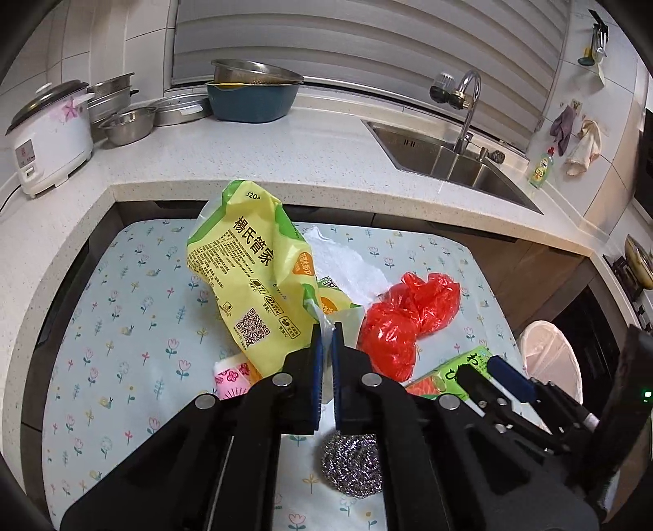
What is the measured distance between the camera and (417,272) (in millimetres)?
376

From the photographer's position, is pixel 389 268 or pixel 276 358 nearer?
pixel 276 358

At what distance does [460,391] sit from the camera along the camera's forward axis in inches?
8.72

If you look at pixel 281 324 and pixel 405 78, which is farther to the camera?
pixel 405 78

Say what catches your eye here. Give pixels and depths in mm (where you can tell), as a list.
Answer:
- steel scourer [352, 465]: 154 mm
- rice cooker [49, 135]
- flowered tablecloth [122, 327]: 232 mm

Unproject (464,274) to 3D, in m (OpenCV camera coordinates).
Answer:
(0.239, 0.016, 0.393)

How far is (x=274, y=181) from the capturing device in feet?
1.205

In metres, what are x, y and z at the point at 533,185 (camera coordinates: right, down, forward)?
(0.953, -0.368, 0.828)

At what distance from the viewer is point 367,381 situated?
3.01 inches

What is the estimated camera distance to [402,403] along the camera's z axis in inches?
2.55

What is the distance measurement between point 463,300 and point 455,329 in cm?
6.4

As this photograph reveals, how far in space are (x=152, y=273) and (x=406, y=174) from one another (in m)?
0.493

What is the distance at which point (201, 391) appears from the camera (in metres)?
0.209

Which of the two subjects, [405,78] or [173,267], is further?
[405,78]

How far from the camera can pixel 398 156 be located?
0.828 meters

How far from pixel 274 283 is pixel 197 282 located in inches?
7.91

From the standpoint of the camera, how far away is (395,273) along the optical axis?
0.368 metres

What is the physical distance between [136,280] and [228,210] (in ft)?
0.786
